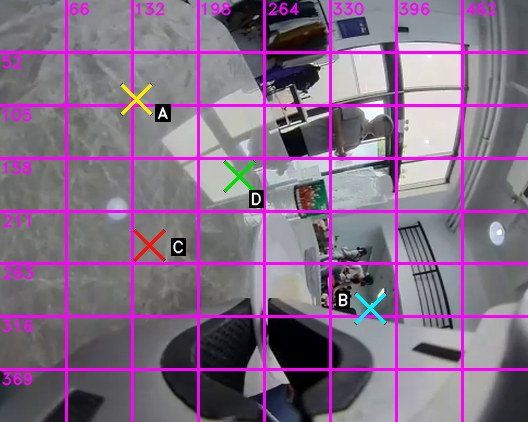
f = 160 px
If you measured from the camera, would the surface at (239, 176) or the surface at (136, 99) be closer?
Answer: surface at (136, 99)
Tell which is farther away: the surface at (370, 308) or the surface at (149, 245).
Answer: surface at (370, 308)
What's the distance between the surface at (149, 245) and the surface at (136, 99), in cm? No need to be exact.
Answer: 14
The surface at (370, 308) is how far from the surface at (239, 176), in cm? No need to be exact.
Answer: 731
